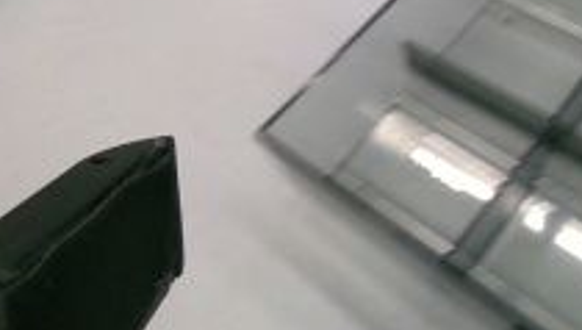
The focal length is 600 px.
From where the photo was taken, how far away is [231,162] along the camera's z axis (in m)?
0.23

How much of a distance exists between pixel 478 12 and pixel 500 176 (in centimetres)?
7.4

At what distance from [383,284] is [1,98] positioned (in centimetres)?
19.3

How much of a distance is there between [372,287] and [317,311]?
0.062 feet

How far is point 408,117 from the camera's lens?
216mm

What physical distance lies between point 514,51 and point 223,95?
11.7cm

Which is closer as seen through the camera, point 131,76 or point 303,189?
point 303,189

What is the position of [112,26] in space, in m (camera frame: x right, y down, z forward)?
(-0.080, -0.064, 0.291)

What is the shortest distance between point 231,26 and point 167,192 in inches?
7.47

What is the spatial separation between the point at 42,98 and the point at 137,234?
0.22 meters

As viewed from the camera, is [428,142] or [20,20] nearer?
[428,142]

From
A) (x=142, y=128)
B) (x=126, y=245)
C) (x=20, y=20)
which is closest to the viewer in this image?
(x=126, y=245)

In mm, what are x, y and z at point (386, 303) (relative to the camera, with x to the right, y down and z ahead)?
(30, 43, 188)

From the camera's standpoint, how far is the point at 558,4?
0.717ft

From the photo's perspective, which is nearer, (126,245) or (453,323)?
(126,245)

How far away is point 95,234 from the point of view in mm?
74

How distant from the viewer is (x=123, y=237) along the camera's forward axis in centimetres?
8.0

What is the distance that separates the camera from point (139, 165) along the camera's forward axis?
0.277ft

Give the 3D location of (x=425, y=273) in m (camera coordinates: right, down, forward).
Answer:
(0.042, 0.034, 0.188)

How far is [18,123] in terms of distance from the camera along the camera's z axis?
277mm

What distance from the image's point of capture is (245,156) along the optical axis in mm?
232

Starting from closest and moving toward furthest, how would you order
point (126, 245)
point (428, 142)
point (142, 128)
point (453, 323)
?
point (126, 245) → point (453, 323) → point (428, 142) → point (142, 128)

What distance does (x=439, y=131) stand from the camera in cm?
21.0
